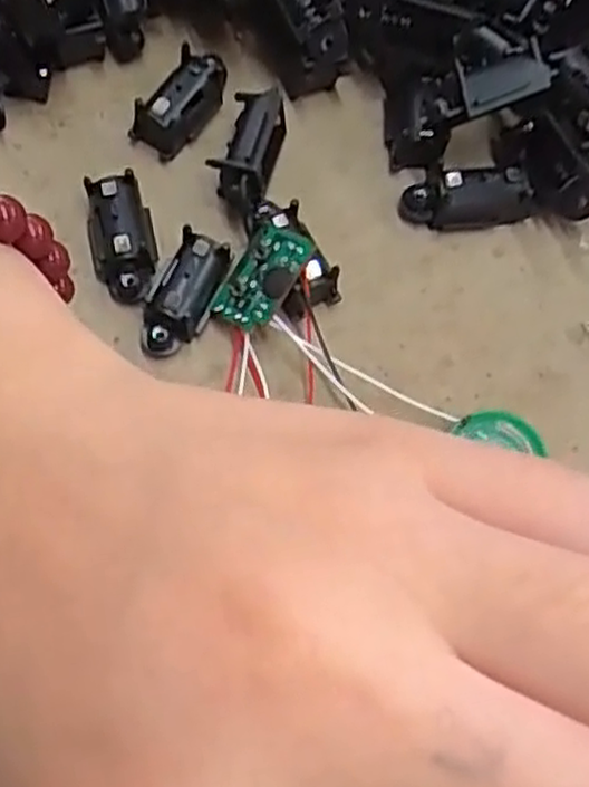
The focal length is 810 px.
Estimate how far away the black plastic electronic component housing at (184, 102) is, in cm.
24.1
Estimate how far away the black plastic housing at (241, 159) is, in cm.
23.5
